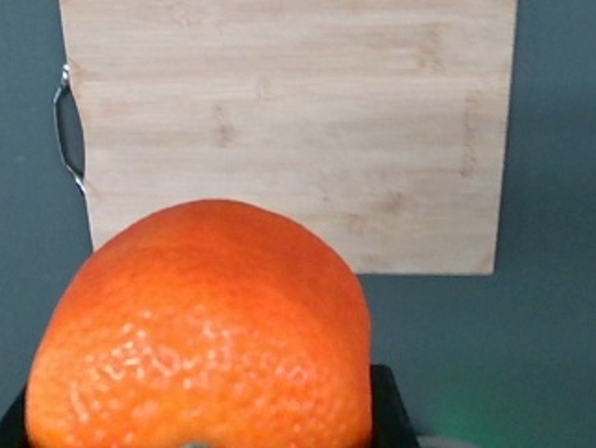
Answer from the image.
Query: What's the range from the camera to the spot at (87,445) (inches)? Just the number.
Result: 4.7
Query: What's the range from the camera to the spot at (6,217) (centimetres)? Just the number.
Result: 60.0
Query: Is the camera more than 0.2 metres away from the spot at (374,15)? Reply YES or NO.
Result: YES.
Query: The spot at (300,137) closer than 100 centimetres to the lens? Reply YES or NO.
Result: YES.
